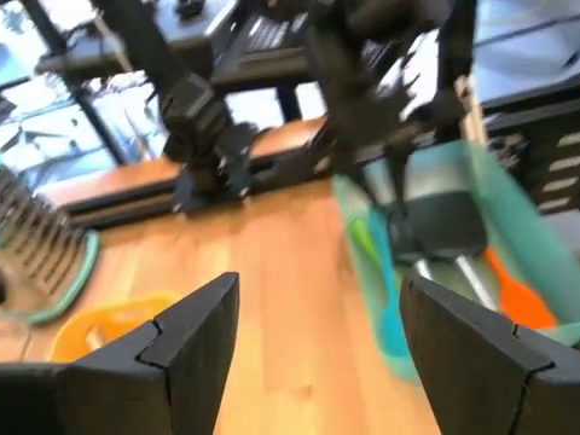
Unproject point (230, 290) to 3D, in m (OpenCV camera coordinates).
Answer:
(-0.014, 0.017, 0.092)

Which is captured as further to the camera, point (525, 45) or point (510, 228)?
point (525, 45)

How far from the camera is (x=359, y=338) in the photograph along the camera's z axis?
41.1 cm

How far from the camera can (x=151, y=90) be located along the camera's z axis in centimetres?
50.4

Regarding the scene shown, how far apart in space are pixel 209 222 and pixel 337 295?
0.239 metres

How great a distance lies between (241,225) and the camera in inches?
22.54

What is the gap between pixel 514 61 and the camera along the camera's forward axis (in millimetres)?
2158

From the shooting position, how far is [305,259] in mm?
502

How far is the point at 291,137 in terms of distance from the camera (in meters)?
0.674

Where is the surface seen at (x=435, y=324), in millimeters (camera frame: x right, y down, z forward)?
(32, 24, 86)

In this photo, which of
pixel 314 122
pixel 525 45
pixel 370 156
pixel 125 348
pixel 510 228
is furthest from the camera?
pixel 525 45

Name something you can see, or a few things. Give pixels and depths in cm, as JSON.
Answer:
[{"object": "teal tray", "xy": [546, 261], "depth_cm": 38.2}]

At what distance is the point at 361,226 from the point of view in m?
0.502

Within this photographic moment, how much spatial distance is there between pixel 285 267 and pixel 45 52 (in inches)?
32.88

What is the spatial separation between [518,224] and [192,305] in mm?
432

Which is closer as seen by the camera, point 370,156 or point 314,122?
point 370,156

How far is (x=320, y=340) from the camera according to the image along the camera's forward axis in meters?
0.419

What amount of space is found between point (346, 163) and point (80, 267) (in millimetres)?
412
